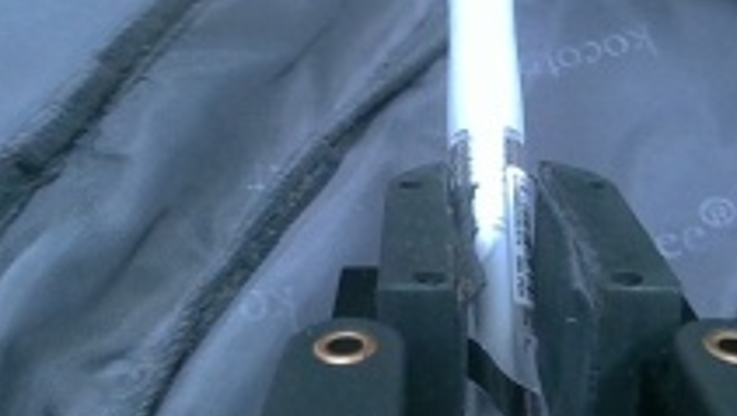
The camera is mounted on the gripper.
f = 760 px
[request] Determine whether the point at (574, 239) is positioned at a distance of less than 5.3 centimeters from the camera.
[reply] no
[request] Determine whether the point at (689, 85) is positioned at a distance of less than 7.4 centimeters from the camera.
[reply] no
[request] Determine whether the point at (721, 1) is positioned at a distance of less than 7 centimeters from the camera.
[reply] no
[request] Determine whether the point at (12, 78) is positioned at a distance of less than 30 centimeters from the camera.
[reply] yes
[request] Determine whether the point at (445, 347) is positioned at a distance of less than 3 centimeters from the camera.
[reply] no
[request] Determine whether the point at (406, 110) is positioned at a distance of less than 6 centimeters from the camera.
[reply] no
